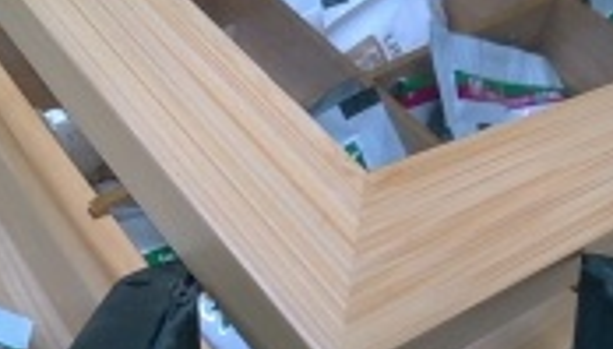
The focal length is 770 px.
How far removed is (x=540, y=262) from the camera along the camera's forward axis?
0.318 ft

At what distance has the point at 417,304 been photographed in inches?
3.53

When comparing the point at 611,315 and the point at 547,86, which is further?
the point at 547,86

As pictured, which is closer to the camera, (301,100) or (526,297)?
(526,297)

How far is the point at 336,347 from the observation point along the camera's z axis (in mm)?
84

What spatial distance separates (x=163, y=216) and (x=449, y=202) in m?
0.040

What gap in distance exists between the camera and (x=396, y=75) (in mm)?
190

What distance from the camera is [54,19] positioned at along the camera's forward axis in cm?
13.3

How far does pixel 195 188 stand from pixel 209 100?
0.079 feet

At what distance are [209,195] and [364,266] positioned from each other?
22 mm

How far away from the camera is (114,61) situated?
0.124 metres

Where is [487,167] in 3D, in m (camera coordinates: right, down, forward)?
(0.028, -0.001, 0.117)

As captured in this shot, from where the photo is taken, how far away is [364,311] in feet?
0.288

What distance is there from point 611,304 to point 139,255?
0.088 metres

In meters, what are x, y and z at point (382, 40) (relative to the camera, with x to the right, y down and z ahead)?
(0.022, -0.039, 0.229)

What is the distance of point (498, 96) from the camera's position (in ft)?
0.660

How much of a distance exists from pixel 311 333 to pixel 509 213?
3.7cm

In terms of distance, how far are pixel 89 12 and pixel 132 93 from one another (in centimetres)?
3.0

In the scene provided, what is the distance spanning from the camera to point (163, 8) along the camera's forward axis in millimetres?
144

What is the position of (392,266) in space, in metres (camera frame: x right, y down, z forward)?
(0.011, 0.011, 0.093)
